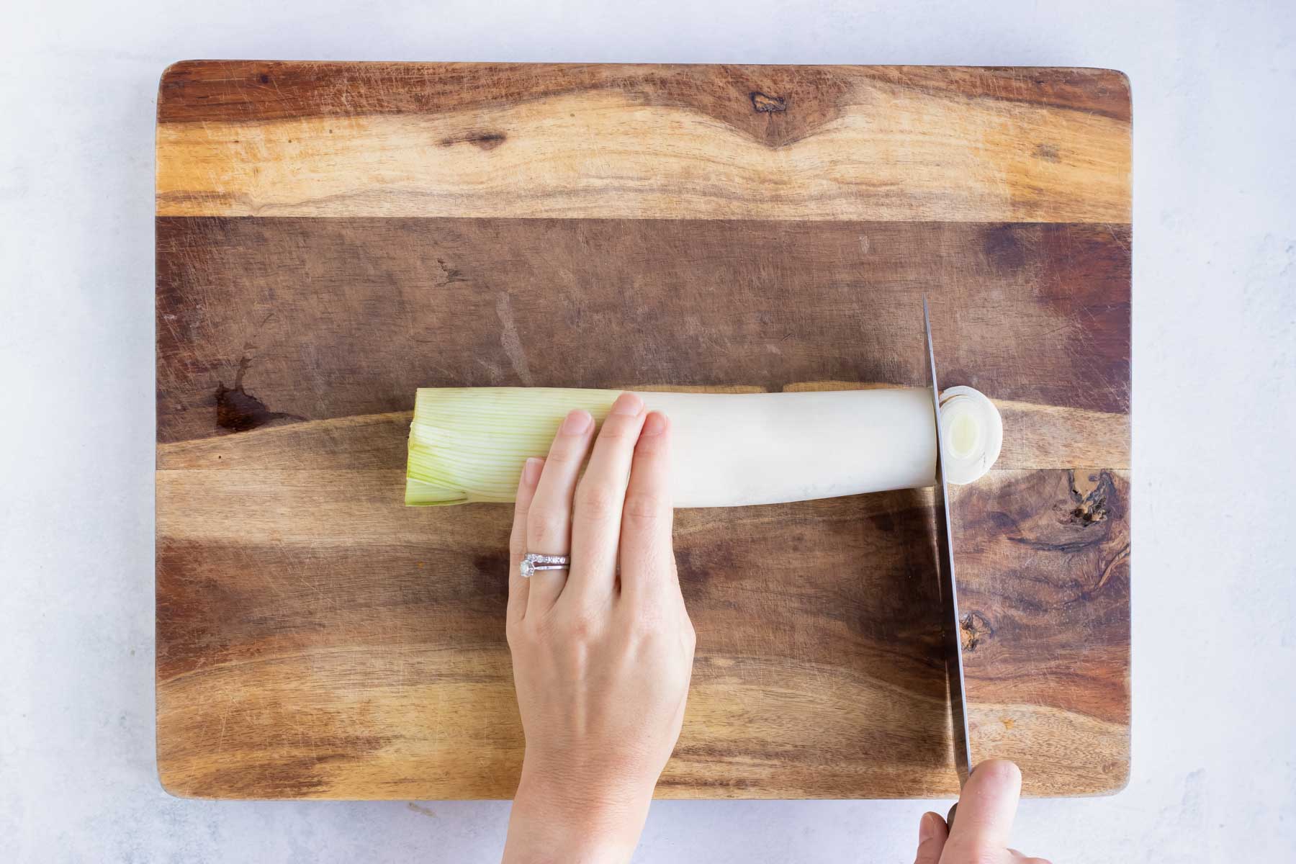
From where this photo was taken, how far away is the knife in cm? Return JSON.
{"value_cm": 39.8}
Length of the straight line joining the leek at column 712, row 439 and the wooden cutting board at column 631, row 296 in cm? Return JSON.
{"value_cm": 7.7}
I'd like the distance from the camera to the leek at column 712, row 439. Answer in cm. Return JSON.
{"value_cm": 39.1}
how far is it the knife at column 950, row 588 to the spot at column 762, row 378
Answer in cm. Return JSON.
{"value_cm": 12.1}
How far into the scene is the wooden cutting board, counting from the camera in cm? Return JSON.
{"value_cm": 41.7}
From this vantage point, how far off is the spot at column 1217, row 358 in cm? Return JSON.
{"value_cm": 46.3}
